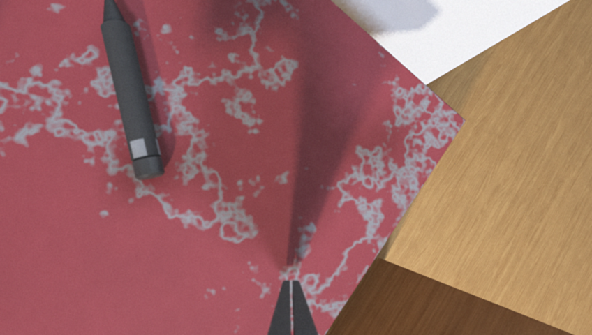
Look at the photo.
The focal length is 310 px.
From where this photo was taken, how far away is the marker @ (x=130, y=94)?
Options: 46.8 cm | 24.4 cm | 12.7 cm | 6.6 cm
12.7 cm
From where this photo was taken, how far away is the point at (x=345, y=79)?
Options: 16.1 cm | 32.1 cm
16.1 cm
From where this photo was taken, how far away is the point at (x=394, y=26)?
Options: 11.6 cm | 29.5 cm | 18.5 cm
29.5 cm
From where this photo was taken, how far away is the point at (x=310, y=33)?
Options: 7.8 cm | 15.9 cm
15.9 cm
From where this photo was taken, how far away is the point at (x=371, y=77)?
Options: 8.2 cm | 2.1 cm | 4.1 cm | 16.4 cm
16.4 cm
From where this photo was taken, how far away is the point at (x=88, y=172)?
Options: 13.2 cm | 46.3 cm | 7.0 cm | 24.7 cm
13.2 cm
